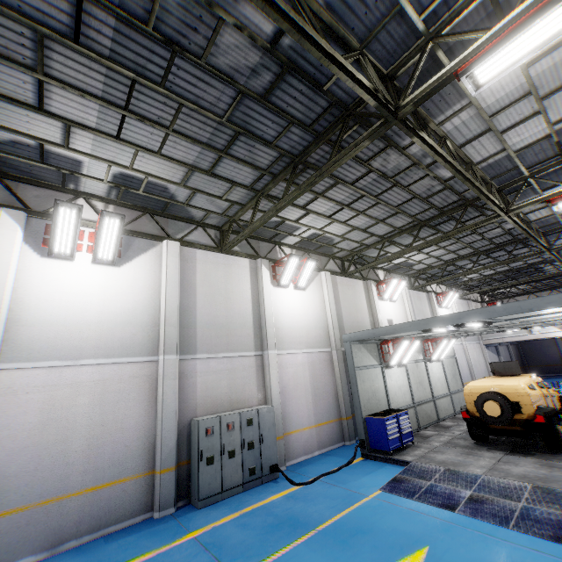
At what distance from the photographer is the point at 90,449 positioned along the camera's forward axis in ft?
23.2

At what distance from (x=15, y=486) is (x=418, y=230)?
1538cm

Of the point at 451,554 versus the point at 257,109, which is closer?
the point at 451,554

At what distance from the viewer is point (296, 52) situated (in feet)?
17.8

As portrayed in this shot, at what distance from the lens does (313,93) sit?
627cm

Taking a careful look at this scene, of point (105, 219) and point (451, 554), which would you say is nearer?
point (451, 554)

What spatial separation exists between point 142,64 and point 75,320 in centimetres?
640

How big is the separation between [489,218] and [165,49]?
11656 mm

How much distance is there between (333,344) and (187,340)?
23.0 ft

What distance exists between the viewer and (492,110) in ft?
23.5

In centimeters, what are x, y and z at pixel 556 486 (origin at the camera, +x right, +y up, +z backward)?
(645, -481, -659)

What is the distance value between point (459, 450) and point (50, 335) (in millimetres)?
13035

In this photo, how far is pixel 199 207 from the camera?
10.1m

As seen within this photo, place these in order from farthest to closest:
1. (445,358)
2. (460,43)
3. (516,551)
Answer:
(445,358)
(460,43)
(516,551)

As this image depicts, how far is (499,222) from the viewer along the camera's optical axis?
44.8 ft

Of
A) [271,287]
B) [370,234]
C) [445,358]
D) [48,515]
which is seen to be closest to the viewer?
[48,515]

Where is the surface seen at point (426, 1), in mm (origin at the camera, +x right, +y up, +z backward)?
(2495, 4802, -4824)

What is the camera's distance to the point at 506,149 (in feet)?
28.1

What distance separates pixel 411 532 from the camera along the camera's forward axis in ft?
18.8

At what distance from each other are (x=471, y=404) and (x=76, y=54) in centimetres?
1438

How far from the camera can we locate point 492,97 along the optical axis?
6.81 meters

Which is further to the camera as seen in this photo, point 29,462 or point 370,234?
point 370,234

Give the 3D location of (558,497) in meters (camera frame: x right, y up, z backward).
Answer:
(6.10, -4.75, -6.17)
